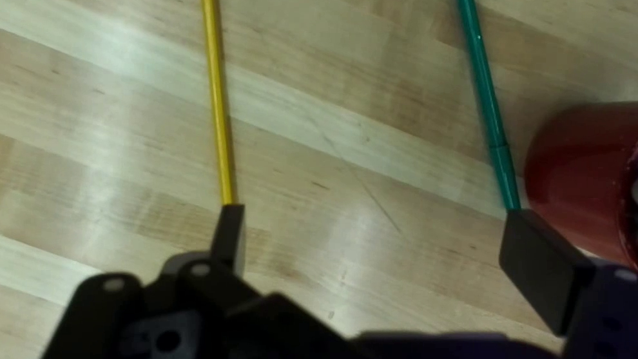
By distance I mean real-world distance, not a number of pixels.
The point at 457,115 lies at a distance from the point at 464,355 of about twenty centimetres.
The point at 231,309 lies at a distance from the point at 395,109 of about nineteen centimetres.
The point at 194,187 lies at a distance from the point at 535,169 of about nineteen centimetres.
